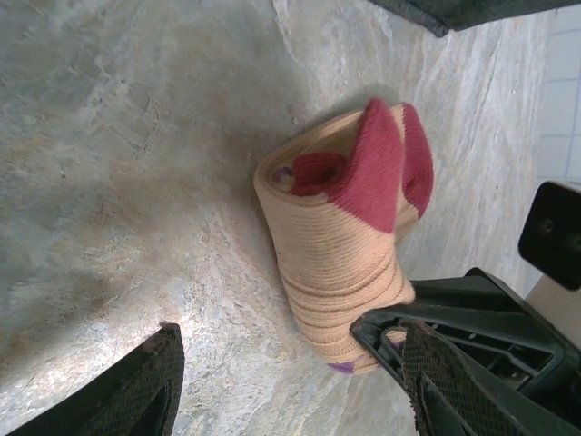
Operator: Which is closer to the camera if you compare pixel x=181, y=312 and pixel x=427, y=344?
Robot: pixel x=427, y=344
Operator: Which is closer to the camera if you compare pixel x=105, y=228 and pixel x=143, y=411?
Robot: pixel x=143, y=411
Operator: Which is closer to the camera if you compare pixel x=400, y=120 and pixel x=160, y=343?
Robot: pixel x=160, y=343
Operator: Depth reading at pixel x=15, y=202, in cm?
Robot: 8.8 centimeters
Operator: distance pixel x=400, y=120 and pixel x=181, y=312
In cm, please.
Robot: 13.7 centimeters
